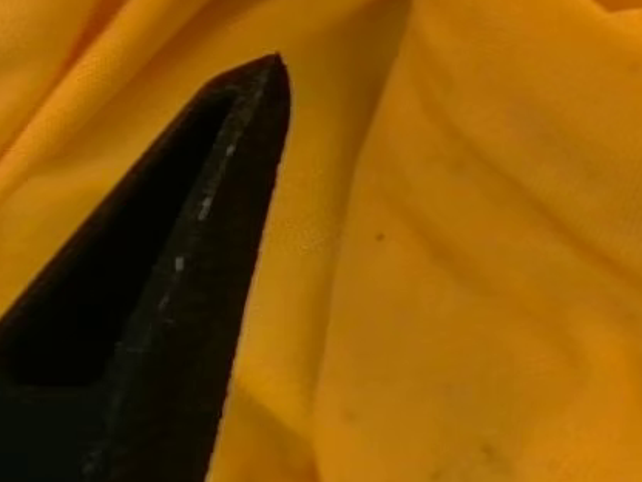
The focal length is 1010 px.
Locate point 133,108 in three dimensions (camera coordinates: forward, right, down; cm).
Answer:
(14.0, -2.4, -1.8)

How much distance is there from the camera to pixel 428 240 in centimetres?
13.3

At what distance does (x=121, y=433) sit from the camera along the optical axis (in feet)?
0.264

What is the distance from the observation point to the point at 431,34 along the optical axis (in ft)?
0.398

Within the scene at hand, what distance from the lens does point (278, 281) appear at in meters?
0.156

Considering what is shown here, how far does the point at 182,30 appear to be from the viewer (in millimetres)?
139

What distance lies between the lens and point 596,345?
0.123 meters

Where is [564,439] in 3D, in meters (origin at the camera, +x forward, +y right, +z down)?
(0.130, 0.032, 0.026)

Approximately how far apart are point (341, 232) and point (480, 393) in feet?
0.099

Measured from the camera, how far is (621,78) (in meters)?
0.109

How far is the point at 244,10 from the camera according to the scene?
14.1 cm

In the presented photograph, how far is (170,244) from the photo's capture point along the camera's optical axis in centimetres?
9.4

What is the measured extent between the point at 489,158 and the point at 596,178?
0.014 m

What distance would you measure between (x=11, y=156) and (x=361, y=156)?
1.71 inches

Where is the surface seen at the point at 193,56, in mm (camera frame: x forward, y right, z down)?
(141, -17, -25)

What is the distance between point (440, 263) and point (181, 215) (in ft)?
0.151
